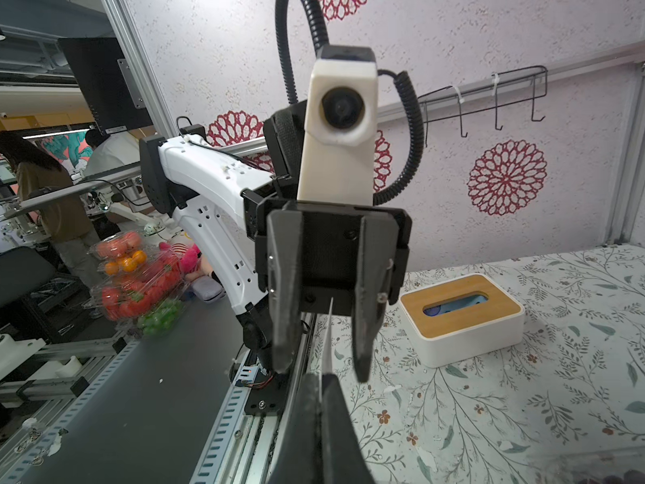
> What's the distance from my viewpoint to point x=164, y=90, in cm? Round it. Say it as you would aloud.
Sixty-five centimetres
> 100 centimetres — is point x=166, y=403 closer than that to the camera?
Yes
> What is the depth value of point x=161, y=255, in cm? Round it. Say it as you would aloud.
Seventy-eight centimetres
> From the camera, how far is point x=143, y=36, in cm? Round it. Say it as you would aloud.
Sixty centimetres
> Is point x=66, y=460 nearer the camera than point x=202, y=36 is?
Yes
